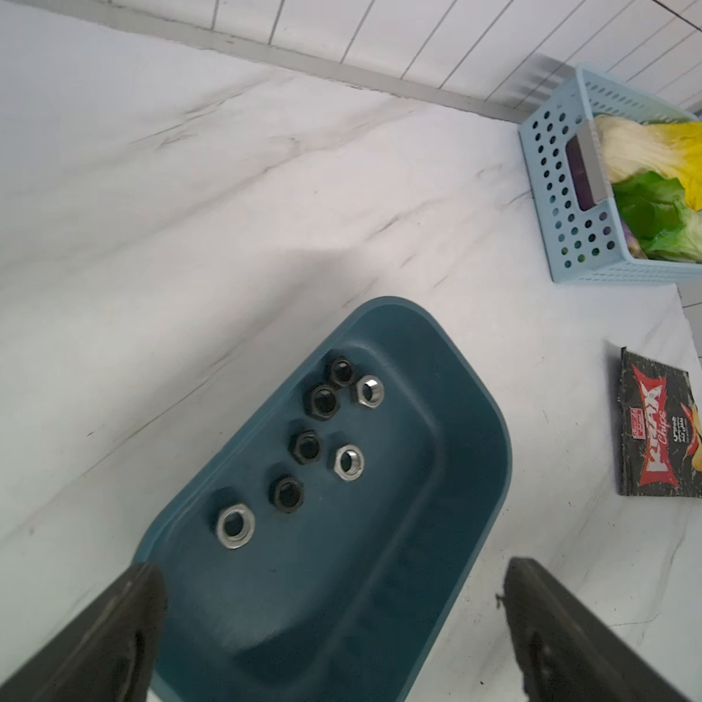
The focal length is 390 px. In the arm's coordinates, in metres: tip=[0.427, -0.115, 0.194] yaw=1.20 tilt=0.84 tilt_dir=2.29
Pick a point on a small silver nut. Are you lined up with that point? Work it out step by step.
Small silver nut: pixel (368, 388)
Where the gripper would land if it went straight down: (195, 507)
Error right in the image ≈ 0.126 m
Error up in the image ≈ 0.078 m
Image right, in the arm's axes = (cos(yaw), sin(yaw)) = (cos(1.20), sin(1.20)) = (0.362, 0.932)
Image up, in the arm's axes = (-sin(yaw), cos(yaw)) = (-0.932, 0.362)
Move = error right · image right + error up · image up = 0.126 · (0.362, 0.932) + 0.078 · (-0.932, 0.362) = (-0.027, 0.146) m
Target = tip + move = (0.427, -0.115) + (-0.027, 0.146) = (0.400, 0.031) m
Length of the move = √((-0.027)² + 0.146²) = 0.148 m
Lined up (within 0.02 m)? 0.148 ≥ 0.02, so no
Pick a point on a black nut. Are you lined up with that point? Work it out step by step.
Black nut: pixel (305, 447)
Where the gripper would land if it went straight down: (195, 507)
Error right in the image ≈ 0.072 m
Error up in the image ≈ 0.035 m
Image right, in the arm's axes = (cos(yaw), sin(yaw)) = (cos(1.20), sin(1.20)) = (0.362, 0.932)
Image up, in the arm's axes = (-sin(yaw), cos(yaw)) = (-0.932, 0.362)
Move = error right · image right + error up · image up = 0.072 · (0.362, 0.932) + 0.035 · (-0.932, 0.362) = (-0.007, 0.080) m
Target = tip + move = (0.427, -0.115) + (-0.007, 0.080) = (0.420, -0.035) m
Length of the move = √((-0.007)² + 0.080²) = 0.080 m
Lined up (within 0.02 m)? 0.080 ≥ 0.02, so no
